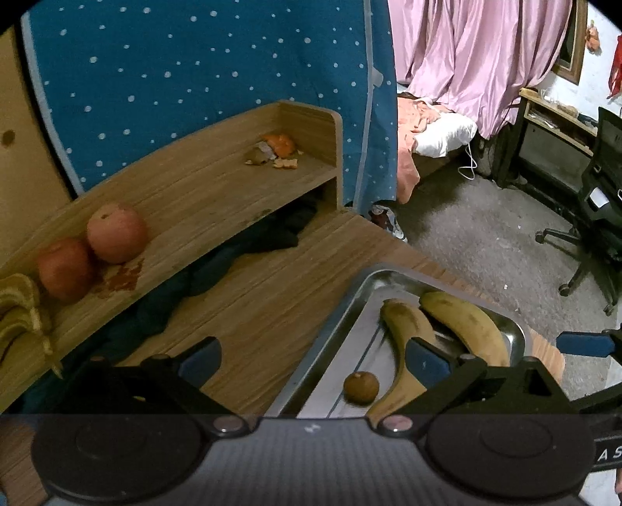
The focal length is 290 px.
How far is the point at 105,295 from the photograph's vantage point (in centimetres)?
23.5

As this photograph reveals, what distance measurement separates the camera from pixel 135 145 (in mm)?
260

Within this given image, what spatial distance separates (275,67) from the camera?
31.3 centimetres

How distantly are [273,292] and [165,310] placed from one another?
12.0cm

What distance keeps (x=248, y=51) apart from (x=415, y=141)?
1.11 metres

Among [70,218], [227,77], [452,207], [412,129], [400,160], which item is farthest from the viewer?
[452,207]

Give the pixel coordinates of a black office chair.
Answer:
(599, 218)

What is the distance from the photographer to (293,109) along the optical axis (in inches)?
13.28

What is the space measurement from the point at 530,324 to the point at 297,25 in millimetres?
1365

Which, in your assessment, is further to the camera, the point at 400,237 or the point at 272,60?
the point at 400,237

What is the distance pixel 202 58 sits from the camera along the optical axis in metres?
0.25

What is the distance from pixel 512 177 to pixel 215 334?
2.25m

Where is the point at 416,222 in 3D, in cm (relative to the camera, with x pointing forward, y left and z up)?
(144.7, -54.8, 24.8)

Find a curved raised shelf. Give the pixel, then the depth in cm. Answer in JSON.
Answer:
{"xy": [202, 195], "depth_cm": 32.5}

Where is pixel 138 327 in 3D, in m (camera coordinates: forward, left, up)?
(0.262, 0.184, -0.061)

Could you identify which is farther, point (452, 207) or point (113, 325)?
point (452, 207)

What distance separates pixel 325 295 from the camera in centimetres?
30.5

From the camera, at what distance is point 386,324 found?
10.81 inches

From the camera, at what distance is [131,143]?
0.835ft
